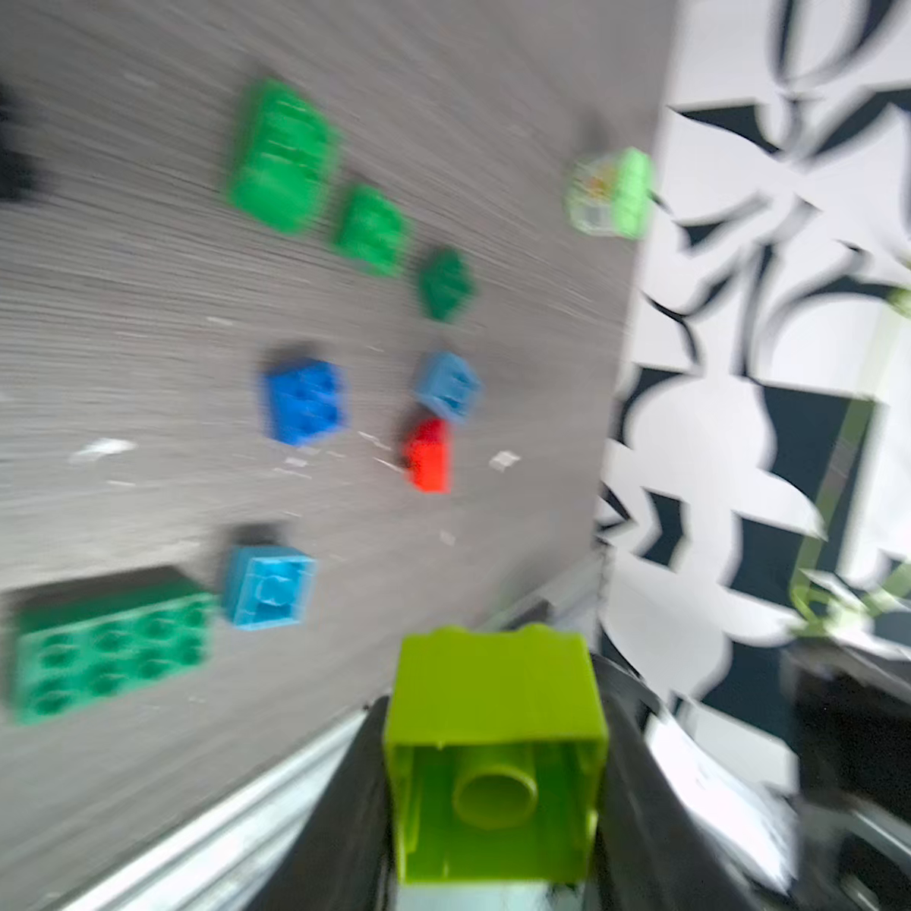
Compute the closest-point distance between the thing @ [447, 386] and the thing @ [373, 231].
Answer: 57 mm
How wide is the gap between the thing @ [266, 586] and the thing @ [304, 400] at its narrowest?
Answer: 50 mm
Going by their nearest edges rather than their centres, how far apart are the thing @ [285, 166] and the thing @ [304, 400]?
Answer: 57 mm
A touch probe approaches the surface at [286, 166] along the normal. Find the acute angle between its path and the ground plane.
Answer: 85 deg
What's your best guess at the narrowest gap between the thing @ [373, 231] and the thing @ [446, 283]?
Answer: 13 mm
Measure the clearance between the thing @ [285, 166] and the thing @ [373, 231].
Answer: 24 mm
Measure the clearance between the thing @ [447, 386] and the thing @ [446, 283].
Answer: 19 mm
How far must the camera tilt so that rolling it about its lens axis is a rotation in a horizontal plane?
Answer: 56 deg
